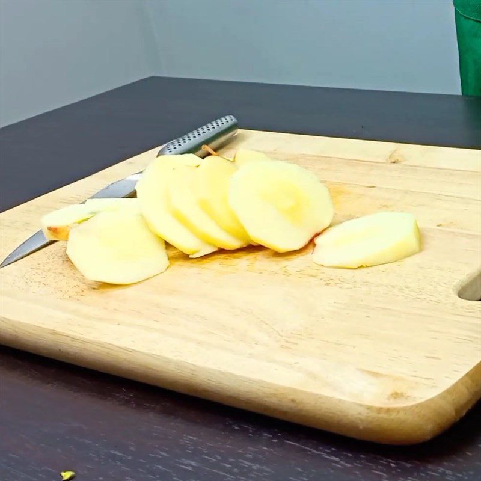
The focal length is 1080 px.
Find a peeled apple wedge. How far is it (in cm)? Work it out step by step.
Pixel: (368, 241)
Edge pixels: (312, 253), (418, 230)
Apparent size = sqrt((418 - 312)**2 + (253 - 230)**2) = 108 px
Actual size ~ 6.5 cm
Distance = focal length * actual size / apparent size = 1080 * 6.5 / 108 = 65.0 cm
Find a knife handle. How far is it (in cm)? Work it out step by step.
Pixel: (202, 137)
Edge pixels: (157, 156), (237, 124)
Apparent size = sqrt((237 - 157)**2 + (156 - 124)**2) = 86 px
Actual size ~ 6.7 cm
Distance = focal length * actual size / apparent size = 1080 * 6.7 / 86 = 84.1 cm
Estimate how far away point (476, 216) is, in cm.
66.6
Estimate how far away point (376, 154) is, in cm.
78.4
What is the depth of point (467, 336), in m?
0.549
